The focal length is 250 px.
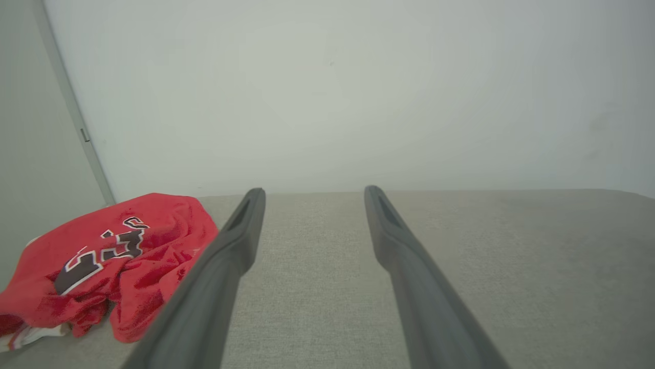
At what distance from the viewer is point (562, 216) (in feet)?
1.32

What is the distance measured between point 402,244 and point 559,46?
0.80m

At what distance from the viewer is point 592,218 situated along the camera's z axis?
39.6cm

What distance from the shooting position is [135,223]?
0.36 meters

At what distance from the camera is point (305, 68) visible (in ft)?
1.92

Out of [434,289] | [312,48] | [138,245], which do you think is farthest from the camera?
[312,48]

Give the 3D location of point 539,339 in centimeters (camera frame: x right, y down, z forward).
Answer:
(19.7, 15.0, 21.8)

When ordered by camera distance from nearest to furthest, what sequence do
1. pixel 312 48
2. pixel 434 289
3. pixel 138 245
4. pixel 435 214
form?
1. pixel 434 289
2. pixel 138 245
3. pixel 435 214
4. pixel 312 48

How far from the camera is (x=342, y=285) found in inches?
11.02

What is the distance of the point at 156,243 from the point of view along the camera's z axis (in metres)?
0.32

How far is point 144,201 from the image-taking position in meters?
0.39

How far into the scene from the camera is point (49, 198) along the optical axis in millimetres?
552

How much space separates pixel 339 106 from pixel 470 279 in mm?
465

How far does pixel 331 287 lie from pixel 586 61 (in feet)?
2.66

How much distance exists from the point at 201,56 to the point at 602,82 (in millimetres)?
997

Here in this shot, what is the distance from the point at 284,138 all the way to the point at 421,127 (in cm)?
35.4

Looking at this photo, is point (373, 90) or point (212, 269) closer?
point (212, 269)

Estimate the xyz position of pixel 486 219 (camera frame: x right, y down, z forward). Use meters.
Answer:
(0.258, 0.069, 0.397)

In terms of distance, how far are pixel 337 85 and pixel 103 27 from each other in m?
0.56

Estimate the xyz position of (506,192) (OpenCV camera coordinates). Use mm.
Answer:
(368, 32, 500)

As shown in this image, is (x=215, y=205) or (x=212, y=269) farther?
(x=215, y=205)

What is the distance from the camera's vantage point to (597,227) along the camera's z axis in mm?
371

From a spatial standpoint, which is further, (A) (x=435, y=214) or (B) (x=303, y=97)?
(B) (x=303, y=97)
